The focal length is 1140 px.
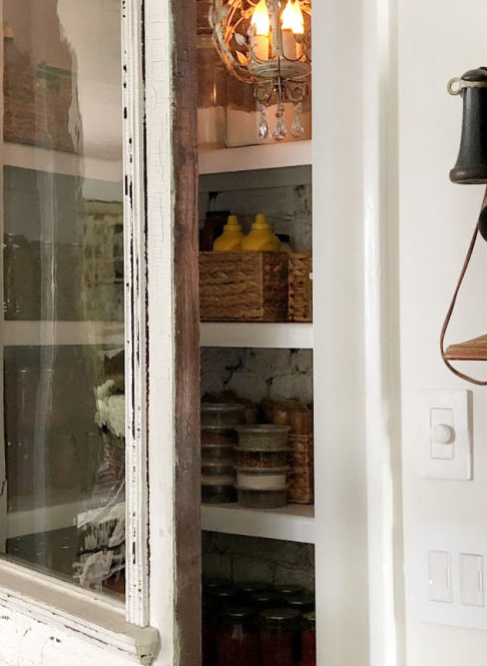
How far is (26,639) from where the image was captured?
1712mm

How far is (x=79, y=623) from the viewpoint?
1531 mm

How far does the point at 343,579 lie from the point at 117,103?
72cm

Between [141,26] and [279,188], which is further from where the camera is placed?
[279,188]

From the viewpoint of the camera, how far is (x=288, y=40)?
193cm

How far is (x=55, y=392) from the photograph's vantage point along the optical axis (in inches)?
68.5

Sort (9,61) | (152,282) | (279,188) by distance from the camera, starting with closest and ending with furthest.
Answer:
(152,282)
(9,61)
(279,188)

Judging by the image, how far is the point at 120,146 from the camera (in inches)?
61.0

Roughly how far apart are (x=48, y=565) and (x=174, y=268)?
0.59 m

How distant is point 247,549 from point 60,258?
0.85m

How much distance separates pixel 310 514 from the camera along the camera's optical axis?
184 centimetres

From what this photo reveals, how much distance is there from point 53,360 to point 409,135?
24.8 inches

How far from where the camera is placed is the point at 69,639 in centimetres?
159

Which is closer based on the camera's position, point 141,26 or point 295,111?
point 141,26

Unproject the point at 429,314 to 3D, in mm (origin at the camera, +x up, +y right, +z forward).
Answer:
(24, 247, 1520)

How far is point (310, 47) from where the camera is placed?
192cm

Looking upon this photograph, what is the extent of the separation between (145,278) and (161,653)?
18.4 inches

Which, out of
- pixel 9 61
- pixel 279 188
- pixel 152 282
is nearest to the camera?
pixel 152 282

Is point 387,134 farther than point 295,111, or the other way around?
point 295,111

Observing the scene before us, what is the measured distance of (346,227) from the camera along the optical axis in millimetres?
1576

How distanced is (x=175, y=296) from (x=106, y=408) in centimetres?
28

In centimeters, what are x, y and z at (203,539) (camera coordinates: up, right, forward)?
(-43, -8, 235)

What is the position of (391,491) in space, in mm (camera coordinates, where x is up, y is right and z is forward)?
(-214, 200, 1533)
